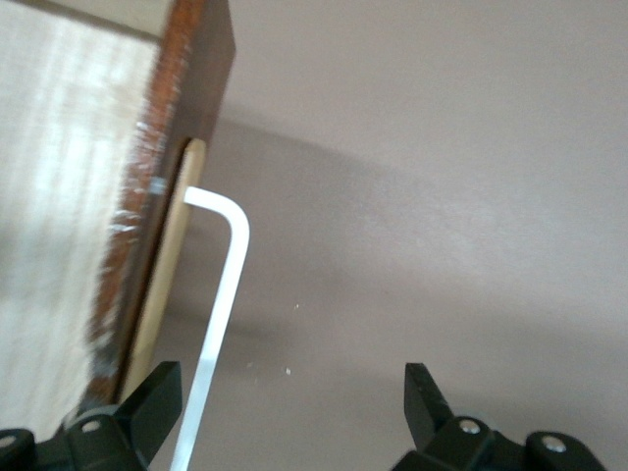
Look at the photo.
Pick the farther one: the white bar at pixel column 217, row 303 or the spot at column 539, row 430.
The spot at column 539, row 430.
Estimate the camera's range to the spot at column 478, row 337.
33.2 cm.
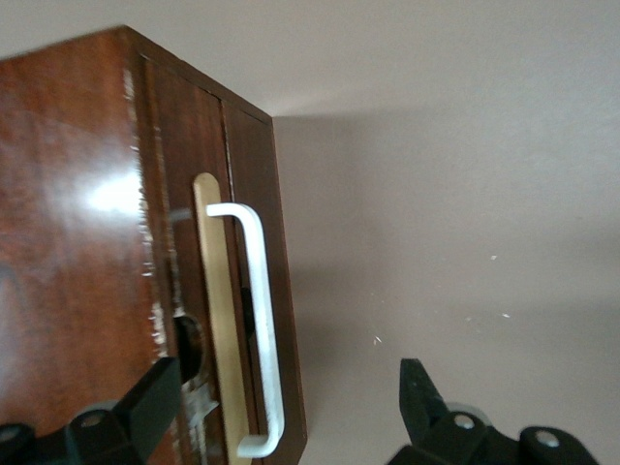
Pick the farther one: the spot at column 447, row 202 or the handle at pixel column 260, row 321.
The spot at column 447, row 202.
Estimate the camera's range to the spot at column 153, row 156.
19.6 cm.
